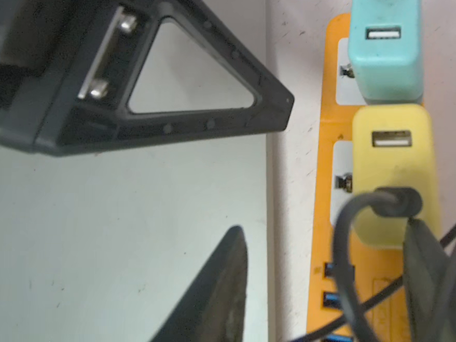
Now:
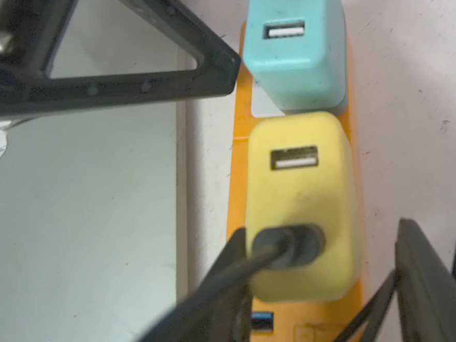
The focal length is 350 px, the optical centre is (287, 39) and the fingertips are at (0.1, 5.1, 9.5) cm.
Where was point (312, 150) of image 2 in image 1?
[405, 134]
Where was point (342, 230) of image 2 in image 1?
[433, 197]
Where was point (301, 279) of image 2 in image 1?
[400, 228]
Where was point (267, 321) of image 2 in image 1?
[350, 271]
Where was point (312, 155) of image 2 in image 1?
[405, 138]
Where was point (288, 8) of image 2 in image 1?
[386, 15]
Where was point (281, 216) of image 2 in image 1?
[382, 182]
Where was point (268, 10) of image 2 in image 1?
[369, 16]
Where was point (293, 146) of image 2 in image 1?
[390, 129]
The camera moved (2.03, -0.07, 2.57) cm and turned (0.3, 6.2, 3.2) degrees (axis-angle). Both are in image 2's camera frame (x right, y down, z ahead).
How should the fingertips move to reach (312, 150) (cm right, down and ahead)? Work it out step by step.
Same point in image 1: (405, 134)
Lens distortion: small
Without the rotation = (405, 134) rotated by (-0.3, -6.2, -3.2) degrees = (369, 128)
Disparity in x = 369 - 312 = 57 px
Pixels from centre = 369 - 287 = 82 px
Depth = (focal length × move right - pixels from centre × move ahead) / disparity = (350 × 2.03 - 82 × 2.57) / 57 = (710.5 - 210.74) / 57 = 499.76 / 57 = 8.8 cm
Right of the camera ≈ 0.6 cm
Down from the camera ≈ 2.6 cm
Offset = (right, down, depth) - fingertips = (0.6, 2.6, 8.8) - (0.1, 5.1, 9.5) = (0.5, -2.5, -0.7) cm
Between the fingers? no
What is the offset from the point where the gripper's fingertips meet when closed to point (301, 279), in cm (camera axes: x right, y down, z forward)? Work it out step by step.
Same point in image 1: (400, 228)
Lens distortion: small
Without the rotation = (400, 228) rotated by (-0.3, -6.2, -3.2) degrees = (370, 219)
Disparity in x = 370 - 301 = 69 px
Pixels from centre = 370 - 287 = 83 px
Depth = (focal length × move right - pixels from centre × move ahead) / disparity = (350 × 2.03 - 83 × 2.57) / 69 = (710.5 - 213.31) / 69 = 497.19 / 69 = 7.2 cm
Right of the camera ≈ 0.3 cm
Down from the camera ≈ 4.6 cm
Offset = (right, down, depth) - fingertips = (0.3, 4.6, 7.2) - (0.1, 5.1, 9.5) = (0.2, -0.5, -2.3) cm
Between the fingers? maybe
